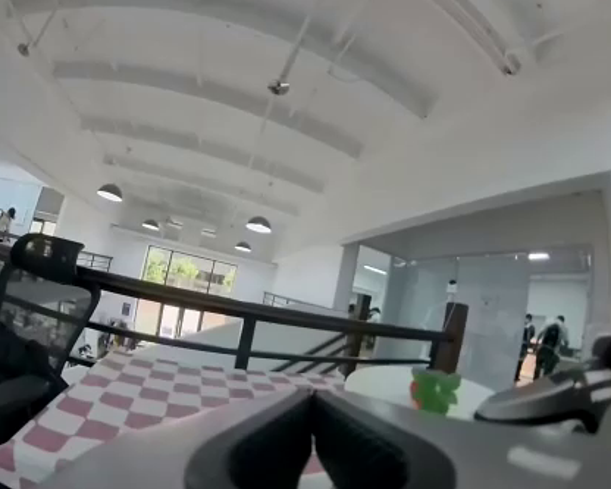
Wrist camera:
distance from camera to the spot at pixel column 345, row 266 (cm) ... 406
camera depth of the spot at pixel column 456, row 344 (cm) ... 150
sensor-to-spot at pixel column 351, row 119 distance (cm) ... 315
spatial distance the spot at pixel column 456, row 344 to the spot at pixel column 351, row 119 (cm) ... 319
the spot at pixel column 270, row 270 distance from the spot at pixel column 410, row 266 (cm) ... 361
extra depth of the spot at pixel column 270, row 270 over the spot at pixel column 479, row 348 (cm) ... 325
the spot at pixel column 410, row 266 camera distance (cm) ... 477
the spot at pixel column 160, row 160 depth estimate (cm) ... 449
